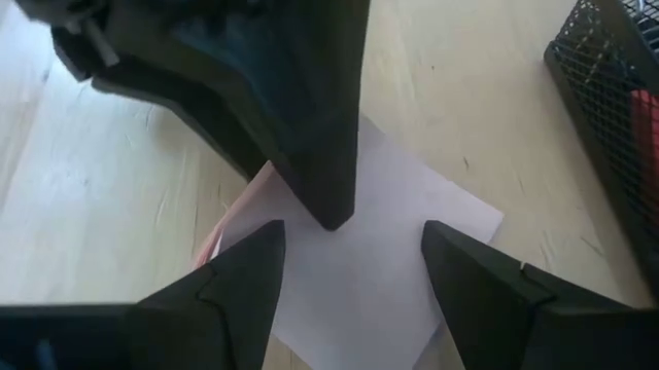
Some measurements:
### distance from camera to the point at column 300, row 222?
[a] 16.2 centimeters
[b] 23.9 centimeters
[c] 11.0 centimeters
c

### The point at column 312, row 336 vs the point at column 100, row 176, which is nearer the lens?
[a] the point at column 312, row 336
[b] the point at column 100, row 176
a

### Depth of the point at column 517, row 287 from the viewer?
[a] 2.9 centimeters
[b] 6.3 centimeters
b

